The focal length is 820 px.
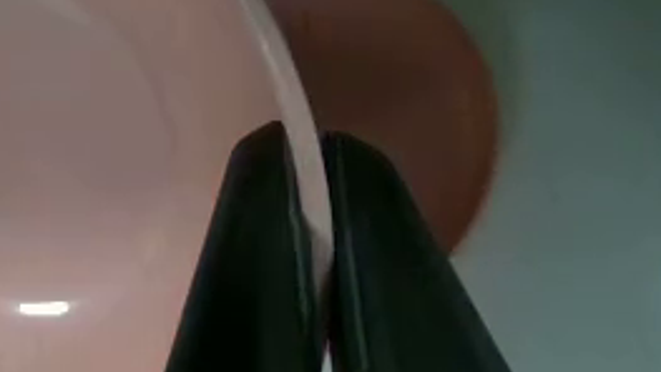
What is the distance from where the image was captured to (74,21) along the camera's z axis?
16.2 cm

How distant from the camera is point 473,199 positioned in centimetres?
26.2

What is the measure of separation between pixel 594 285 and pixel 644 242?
0.020m

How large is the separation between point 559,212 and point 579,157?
0.070 feet

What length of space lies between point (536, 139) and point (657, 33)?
5.8cm

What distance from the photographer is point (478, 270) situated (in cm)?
25.0

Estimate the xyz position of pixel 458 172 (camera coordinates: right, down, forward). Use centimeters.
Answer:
(4.1, -0.4, 26.9)

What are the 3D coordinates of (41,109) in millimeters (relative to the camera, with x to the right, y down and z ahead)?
(-63, -17, 171)

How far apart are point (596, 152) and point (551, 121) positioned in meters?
0.018

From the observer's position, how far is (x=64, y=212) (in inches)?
7.04

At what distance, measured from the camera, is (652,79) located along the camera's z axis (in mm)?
275

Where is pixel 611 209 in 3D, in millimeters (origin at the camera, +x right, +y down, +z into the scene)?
(84, 7, 252)

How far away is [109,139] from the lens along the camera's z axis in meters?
0.171

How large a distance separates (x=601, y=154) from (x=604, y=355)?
0.219 ft

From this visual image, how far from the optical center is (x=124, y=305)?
17.8 cm

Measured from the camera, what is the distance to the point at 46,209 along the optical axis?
7.05 inches

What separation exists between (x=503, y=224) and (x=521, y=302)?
27mm

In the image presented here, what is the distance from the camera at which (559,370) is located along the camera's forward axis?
22.8cm
